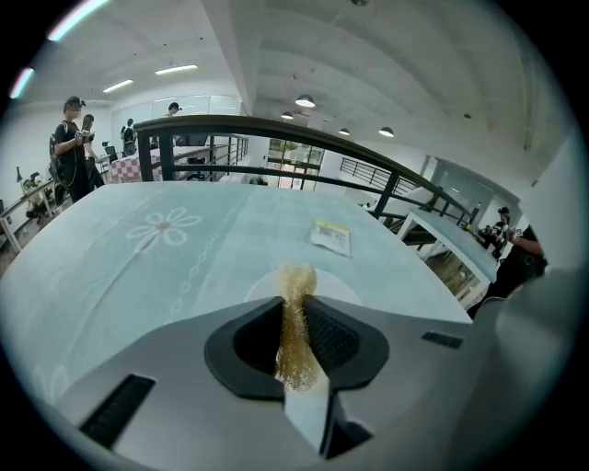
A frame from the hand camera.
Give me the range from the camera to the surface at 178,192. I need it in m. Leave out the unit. 0.35
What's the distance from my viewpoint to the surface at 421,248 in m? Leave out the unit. 1.70
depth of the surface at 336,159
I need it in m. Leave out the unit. 5.92
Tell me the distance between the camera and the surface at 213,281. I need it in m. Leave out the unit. 0.16
